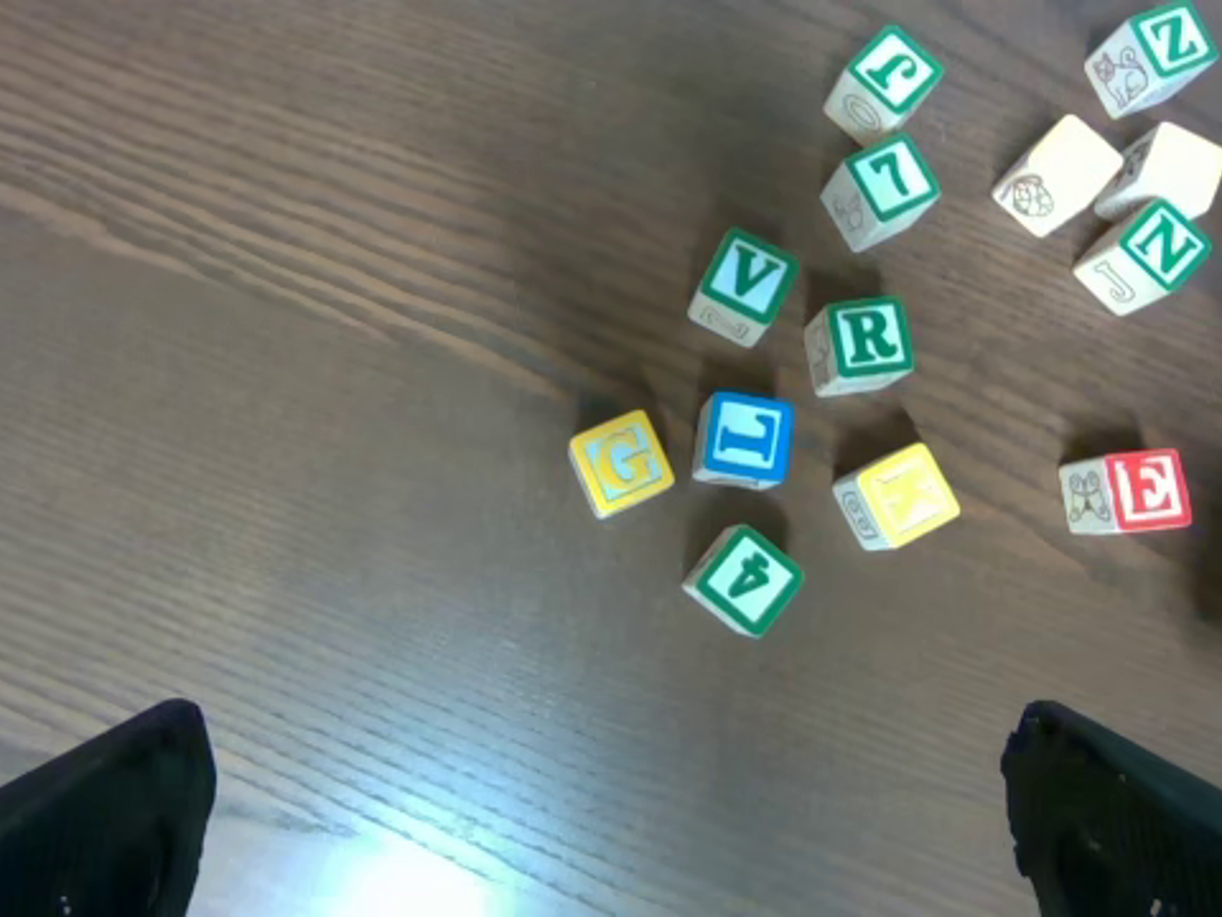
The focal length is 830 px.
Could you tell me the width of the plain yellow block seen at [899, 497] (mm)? 40
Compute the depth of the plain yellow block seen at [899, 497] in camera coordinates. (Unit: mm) 305
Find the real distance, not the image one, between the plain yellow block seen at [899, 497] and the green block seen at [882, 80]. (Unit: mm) 167
